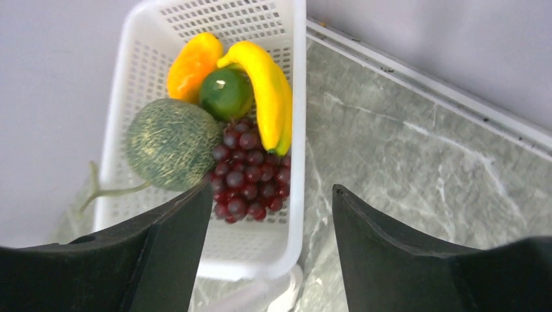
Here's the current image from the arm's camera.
distance the green round fruit at 225,94 and the surface at 72,134
I need it in cm. -> 28.2 cm
Next, the distance between the surface at 172,284 and the white basket at 299,129. I need it in cm. -> 20.2 cm
70 cm — is the orange fruit at 191,65 closer than that to the camera? -> yes
I need the actual distance from the yellow banana at 269,97 to the surface at 276,186, not the on-screen one. I need it in cm. -> 10.8 cm
